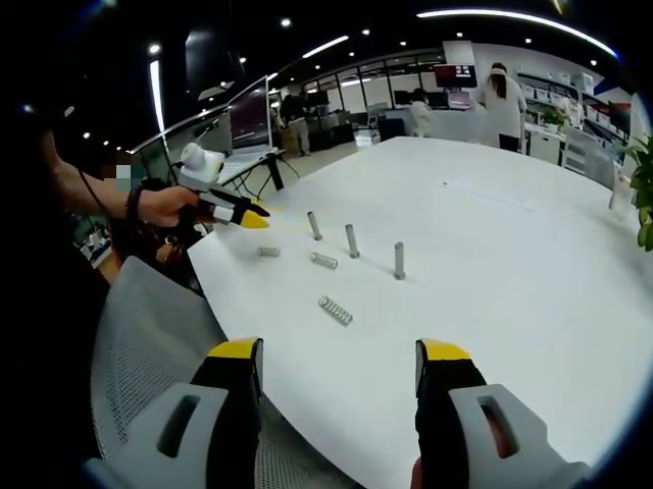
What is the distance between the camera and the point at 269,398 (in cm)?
19.0

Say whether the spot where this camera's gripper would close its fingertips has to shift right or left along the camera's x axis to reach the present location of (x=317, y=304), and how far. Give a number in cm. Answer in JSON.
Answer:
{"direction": "left", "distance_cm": 2.7}

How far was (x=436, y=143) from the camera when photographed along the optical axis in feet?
2.86

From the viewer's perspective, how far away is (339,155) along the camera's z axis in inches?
155.57

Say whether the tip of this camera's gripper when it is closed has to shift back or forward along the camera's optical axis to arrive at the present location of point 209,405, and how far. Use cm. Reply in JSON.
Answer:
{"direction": "back", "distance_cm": 7.8}

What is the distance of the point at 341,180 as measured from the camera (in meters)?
0.65

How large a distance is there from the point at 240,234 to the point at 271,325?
0.32 m

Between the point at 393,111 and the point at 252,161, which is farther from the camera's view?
the point at 393,111

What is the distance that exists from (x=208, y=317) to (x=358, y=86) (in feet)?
19.41

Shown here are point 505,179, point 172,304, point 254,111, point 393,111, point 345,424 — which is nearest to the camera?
point 345,424

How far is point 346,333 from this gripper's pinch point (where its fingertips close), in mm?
124

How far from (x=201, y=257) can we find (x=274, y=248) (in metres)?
0.22

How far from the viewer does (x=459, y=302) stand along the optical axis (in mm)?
235

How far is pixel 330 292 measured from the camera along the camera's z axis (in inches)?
11.85

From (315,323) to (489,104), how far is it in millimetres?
2564

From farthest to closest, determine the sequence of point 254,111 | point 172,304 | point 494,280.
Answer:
point 254,111 > point 172,304 > point 494,280

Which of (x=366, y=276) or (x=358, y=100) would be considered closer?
(x=366, y=276)

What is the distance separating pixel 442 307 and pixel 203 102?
653.8cm

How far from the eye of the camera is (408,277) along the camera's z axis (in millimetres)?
290

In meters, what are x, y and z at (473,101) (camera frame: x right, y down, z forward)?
(1.998, -2.120, 2.060)

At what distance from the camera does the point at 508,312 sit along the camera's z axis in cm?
19.7

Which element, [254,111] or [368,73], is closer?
[254,111]

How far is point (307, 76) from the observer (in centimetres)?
430.3

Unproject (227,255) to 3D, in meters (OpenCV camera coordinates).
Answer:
(-0.244, 0.014, 0.450)

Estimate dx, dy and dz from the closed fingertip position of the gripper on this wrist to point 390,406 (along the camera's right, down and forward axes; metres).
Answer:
(0.050, 0.090, 0.037)

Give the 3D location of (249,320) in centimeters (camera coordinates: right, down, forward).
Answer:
(-12.5, 10.5, 28.8)

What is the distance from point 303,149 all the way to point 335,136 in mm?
833
